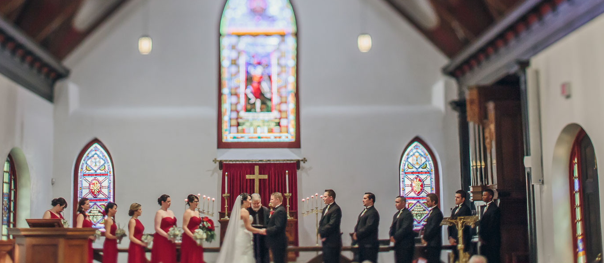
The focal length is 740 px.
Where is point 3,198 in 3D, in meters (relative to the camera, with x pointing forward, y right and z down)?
(11.30, -4.64, 1.05)

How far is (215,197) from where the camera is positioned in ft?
42.6

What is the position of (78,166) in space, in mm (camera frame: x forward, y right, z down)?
(13052, -4003, 618)

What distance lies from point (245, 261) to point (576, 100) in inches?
170

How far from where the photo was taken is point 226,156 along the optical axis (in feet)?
43.2

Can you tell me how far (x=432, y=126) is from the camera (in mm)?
13388

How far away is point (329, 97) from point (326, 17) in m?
1.49

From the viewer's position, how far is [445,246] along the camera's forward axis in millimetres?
10033

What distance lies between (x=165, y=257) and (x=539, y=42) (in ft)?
18.3

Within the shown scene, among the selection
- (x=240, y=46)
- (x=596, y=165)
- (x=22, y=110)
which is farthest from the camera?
(x=240, y=46)

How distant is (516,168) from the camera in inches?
405

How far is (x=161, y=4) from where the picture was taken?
44.1 feet

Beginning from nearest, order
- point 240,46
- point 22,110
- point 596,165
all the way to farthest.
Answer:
point 596,165 < point 22,110 < point 240,46

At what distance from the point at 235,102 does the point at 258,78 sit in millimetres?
614

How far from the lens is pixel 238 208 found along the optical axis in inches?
348

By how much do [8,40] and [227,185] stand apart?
4430 mm

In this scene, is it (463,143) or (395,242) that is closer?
(395,242)

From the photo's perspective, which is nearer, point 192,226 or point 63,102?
point 192,226

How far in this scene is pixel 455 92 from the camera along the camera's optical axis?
1351cm

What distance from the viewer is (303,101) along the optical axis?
43.9 feet

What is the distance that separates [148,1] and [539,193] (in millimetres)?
7653

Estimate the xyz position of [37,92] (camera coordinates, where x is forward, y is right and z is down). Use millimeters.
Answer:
(12235, -4451, -663)
